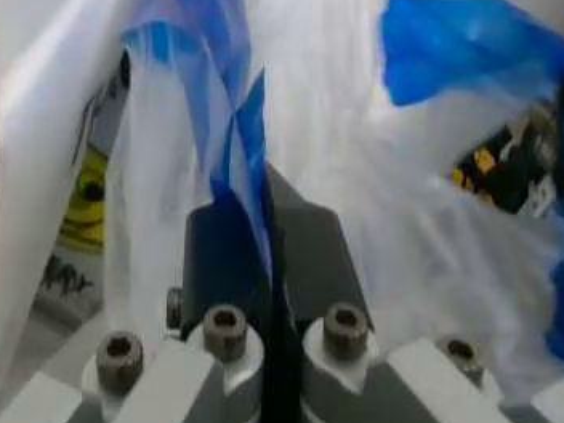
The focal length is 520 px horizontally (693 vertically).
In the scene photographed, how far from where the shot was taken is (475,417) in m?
0.07

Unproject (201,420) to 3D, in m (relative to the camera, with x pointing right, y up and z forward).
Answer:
(-0.012, -0.023, 0.075)

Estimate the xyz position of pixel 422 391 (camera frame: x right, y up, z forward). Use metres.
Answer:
(0.019, -0.018, 0.074)

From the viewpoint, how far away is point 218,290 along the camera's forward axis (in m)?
0.10

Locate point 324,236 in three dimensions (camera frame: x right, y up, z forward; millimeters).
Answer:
(9, -4, 119)

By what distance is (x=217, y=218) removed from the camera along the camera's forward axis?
0.392 feet

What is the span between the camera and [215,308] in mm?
93

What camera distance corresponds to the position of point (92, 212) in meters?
0.36

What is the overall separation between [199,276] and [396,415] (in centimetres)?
4.4

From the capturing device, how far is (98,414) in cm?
7.7

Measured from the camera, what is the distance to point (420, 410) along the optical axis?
73mm

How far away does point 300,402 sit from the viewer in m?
0.09

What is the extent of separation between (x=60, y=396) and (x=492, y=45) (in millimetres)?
267

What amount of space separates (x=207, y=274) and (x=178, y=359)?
2.8cm

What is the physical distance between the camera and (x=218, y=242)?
0.11m
